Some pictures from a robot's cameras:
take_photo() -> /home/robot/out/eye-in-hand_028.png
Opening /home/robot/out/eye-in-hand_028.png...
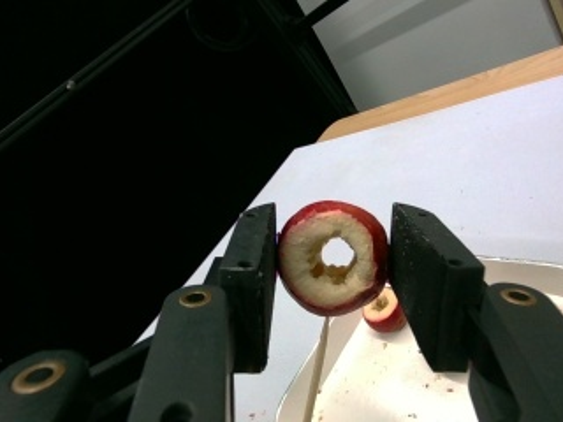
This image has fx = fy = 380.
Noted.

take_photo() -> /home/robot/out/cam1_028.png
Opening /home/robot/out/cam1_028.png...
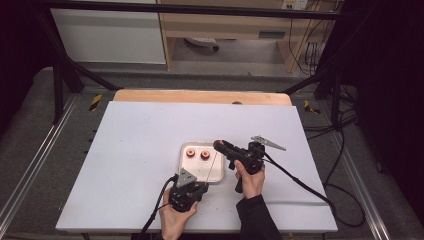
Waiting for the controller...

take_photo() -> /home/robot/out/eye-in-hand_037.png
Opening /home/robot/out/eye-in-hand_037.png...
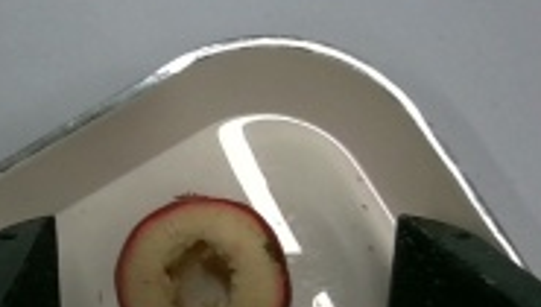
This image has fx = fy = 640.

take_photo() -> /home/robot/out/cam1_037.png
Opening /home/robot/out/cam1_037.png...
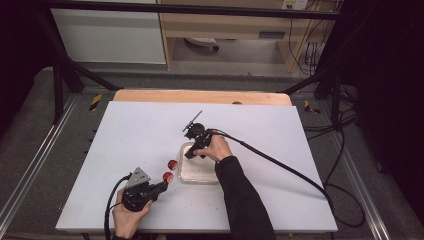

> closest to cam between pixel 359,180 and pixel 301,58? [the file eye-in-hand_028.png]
pixel 359,180
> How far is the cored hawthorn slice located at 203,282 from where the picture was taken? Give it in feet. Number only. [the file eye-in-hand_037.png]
0.3
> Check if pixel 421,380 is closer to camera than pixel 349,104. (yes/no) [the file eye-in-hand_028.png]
Yes.
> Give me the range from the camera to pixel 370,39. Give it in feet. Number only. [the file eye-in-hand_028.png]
5.0
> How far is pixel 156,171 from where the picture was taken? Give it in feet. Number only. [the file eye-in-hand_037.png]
0.4
